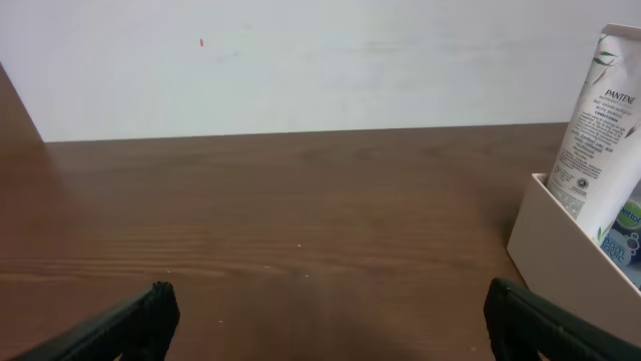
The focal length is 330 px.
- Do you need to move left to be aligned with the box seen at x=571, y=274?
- Nope
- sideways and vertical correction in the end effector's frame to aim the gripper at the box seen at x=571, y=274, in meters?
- 0.18 m to the right, then 0.09 m down
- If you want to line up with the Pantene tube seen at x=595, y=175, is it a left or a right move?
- Right
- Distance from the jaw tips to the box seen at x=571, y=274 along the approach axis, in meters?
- Around 0.11 m
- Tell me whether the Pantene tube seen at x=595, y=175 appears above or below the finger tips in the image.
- Above
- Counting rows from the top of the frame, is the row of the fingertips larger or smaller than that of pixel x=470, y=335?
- Smaller
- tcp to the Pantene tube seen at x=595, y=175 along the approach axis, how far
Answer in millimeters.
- Around 137 mm
